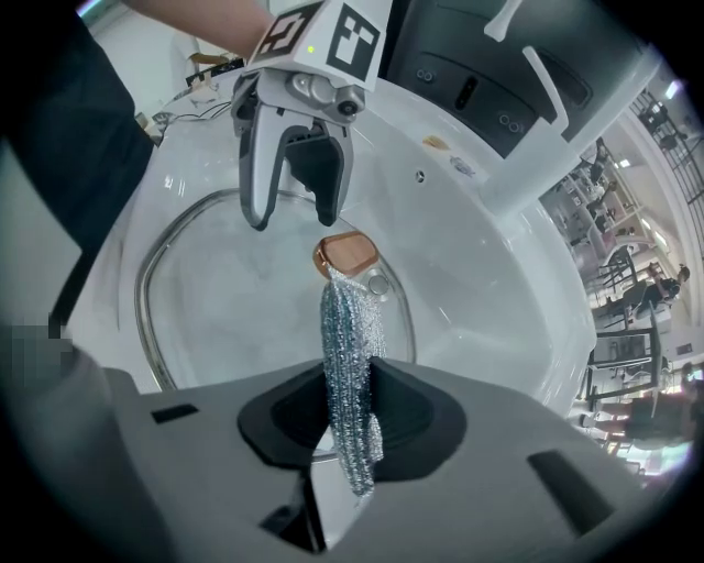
**Question:** Please report the distance between the lens and the copper handle seen at (349, 254). Round it. Don't use digits.
**Answer:** fourteen centimetres

**Question:** Which lies at the greater depth: the surface at (503, 320) or the surface at (330, 154)?
**Answer:** the surface at (503, 320)

**Question:** What's the straight distance from the copper handle seen at (349, 254) over to the surface at (330, 154)? Round it. Don't use digits.
**Answer:** twelve centimetres

**Question:** What is the depth value of the surface at (461, 352)? Round it. Don't use digits.
**Answer:** twenty-two centimetres

**Question:** Find the depth of the surface at (264, 154). Round it. Don't use digits.
**Answer:** nine centimetres

**Question:** Work out how far the surface at (417, 290) is from the camera's viewpoint. Round it. Don't use digits.
**Answer:** twenty-nine centimetres

**Question:** So how far away from us is the surface at (246, 308) in this picture? Round it. Don't use digits.
**Answer:** twenty-three centimetres

